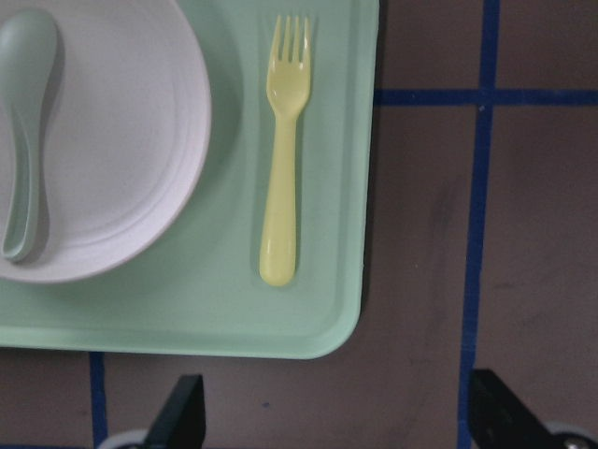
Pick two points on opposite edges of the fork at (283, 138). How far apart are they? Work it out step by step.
True size ≈ 15.0 cm
Edges: (271, 284), (292, 33)
Size in the image = √((292 - 271)² + (284 - 33)²) = 252 px
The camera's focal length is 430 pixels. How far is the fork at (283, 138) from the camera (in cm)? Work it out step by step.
Depth = focal length × true size / size in the image = 430 × 15.0 / 252 = 25.6 cm
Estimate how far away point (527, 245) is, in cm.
26.9
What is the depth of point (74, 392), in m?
0.284
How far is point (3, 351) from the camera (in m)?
0.281
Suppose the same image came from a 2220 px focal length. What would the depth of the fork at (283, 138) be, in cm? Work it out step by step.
Depth = focal length × true size / size in the image = 2220 × 15.0 / 252 = 132.1 cm
